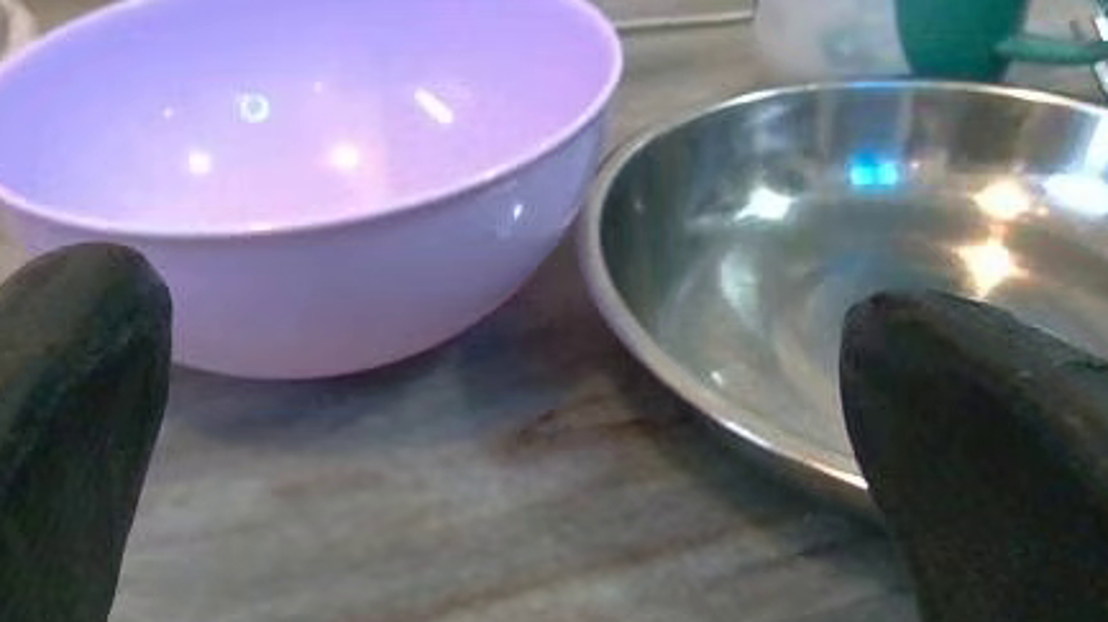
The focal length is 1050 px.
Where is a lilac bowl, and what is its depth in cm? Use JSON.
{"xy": [295, 157], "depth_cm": 27.2}
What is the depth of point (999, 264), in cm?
24.0
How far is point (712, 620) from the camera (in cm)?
17.5
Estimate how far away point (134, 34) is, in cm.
26.2
